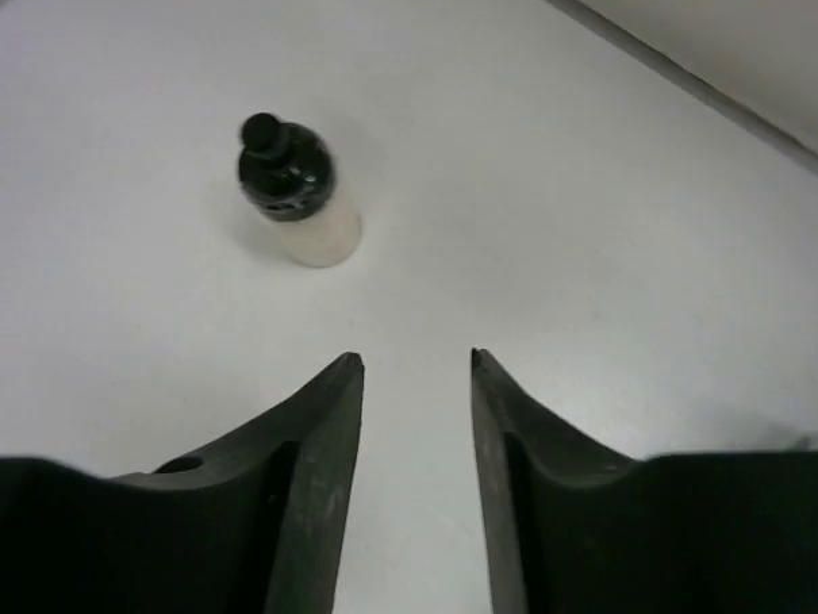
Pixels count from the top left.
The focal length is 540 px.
Along the approach axis only, how far from the fingertips to the tall black-capped bottle? Use mm. Format: JSON
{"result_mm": 169}
From the jaws, how far left or right is the tall black-capped bottle? Use mm. Format: JSON Use signs: + is right.
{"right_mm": -79}
